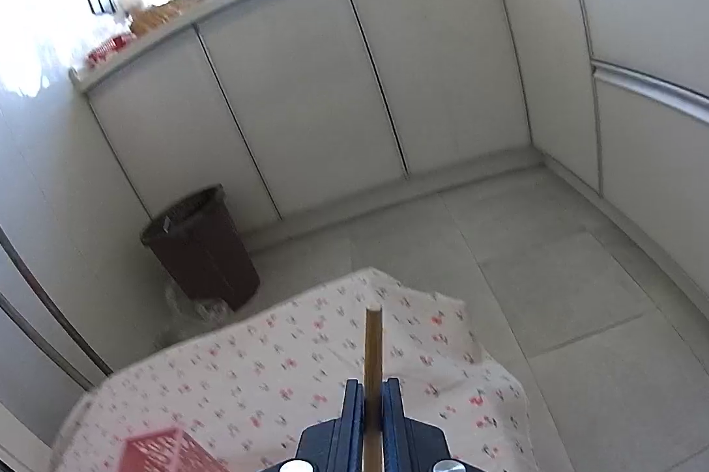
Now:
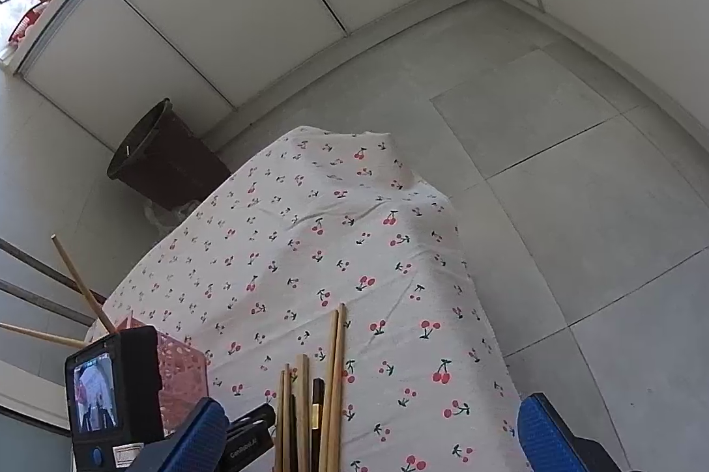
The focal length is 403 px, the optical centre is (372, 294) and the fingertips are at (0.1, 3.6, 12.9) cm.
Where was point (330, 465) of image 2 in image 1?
out of view
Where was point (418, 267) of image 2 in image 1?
[505, 453]
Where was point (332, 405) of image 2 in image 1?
out of view
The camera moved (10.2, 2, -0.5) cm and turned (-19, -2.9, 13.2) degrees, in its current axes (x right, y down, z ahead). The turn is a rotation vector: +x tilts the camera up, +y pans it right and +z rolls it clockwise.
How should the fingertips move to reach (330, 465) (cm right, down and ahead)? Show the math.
Same point in image 1: out of view, so can't triangulate
Depth by eye ≈ 27.2 cm
Right of the camera ≈ -3.0 cm
Down from the camera ≈ 12.4 cm
Offset = (right, down, depth) - fingertips = (-3.0, 12.4, 27.2) - (0.1, 3.6, 12.9) = (-3.1, 8.8, 14.3) cm
Between the fingers? no
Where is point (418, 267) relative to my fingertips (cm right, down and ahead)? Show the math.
Same point in image 1: (505, 453)
Lens distortion: too large to triangulate
Depth by eye ≈ 31.9 cm
Right of the camera = (x - centre x) * depth / focal length = (418 - 372) * 31.9 / 403 = 3.6 cm
Down from the camera = (y - centre y) * depth / focal length = (267 - 294) * 31.9 / 403 = -2.1 cm
Offset = (right, down, depth) - fingertips = (3.6, -2.1, 31.9) - (0.1, 3.6, 12.9) = (3.5, -5.7, 19.0) cm
Between the fingers? no
